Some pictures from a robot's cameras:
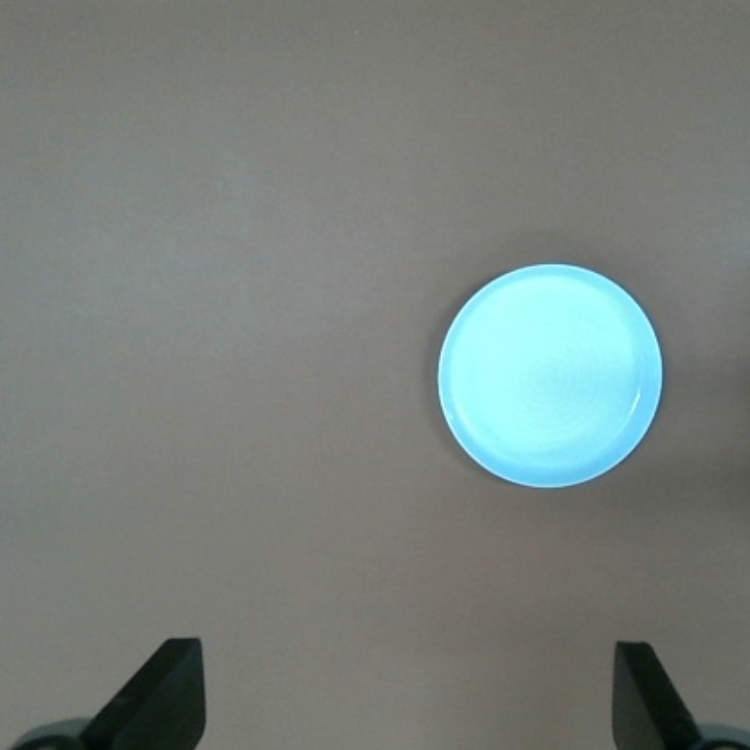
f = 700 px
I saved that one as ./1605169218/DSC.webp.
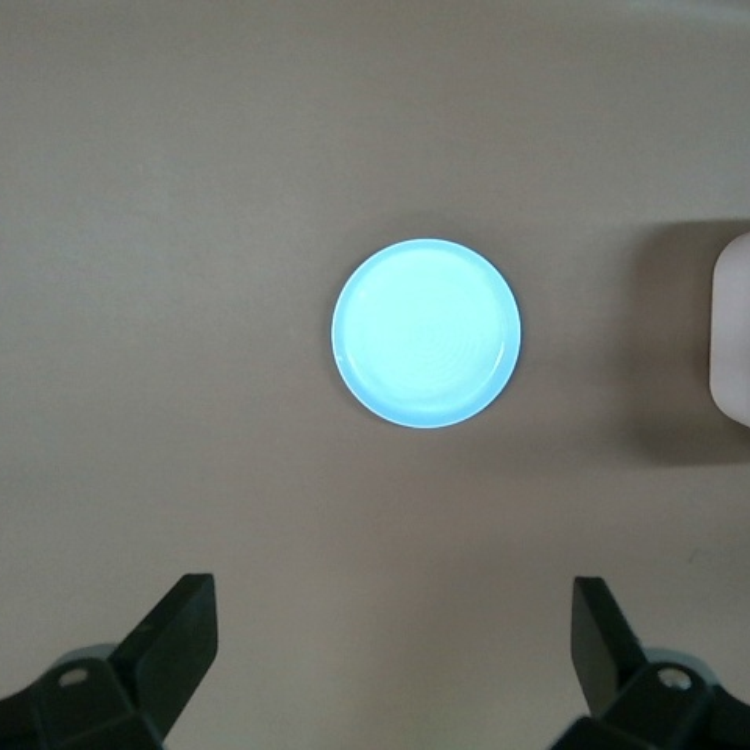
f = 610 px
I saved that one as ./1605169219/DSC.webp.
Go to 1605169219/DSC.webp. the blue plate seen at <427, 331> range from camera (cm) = 60.9
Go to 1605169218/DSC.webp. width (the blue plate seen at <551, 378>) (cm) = 18.7
